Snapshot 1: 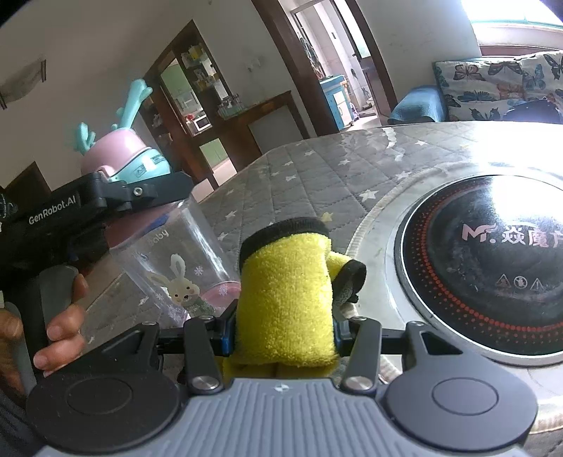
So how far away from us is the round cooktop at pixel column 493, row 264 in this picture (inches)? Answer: 6.9 inches
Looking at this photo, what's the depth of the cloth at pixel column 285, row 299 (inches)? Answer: 3.7 inches
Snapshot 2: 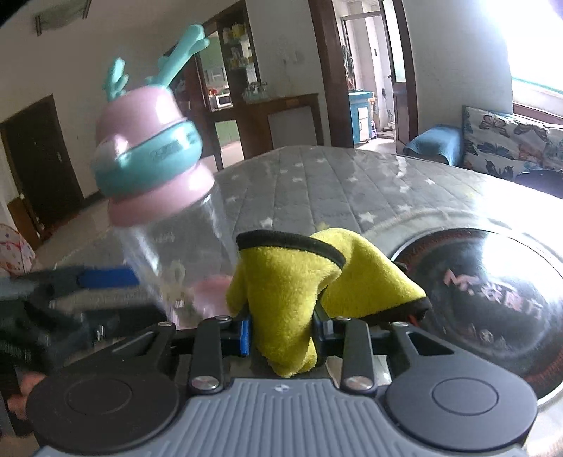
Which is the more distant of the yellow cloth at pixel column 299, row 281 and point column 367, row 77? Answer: point column 367, row 77
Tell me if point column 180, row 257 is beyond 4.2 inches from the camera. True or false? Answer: true
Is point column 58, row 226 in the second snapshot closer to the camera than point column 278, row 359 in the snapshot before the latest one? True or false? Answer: false
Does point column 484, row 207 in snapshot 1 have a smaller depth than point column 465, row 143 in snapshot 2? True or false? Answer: true
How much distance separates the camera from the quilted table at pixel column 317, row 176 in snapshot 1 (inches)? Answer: 19.0 inches
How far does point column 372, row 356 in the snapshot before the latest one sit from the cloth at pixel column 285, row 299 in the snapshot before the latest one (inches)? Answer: 1.5 inches
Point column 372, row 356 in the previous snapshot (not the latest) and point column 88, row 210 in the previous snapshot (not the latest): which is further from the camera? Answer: point column 88, row 210 in the previous snapshot (not the latest)
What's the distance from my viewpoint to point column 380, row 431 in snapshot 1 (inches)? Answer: 1.5 inches
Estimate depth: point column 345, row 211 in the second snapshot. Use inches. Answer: 14.6 inches
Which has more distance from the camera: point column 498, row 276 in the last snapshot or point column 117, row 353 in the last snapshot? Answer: point column 498, row 276 in the last snapshot
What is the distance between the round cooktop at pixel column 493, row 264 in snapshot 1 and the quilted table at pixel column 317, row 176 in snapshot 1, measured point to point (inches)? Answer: 14.1 inches
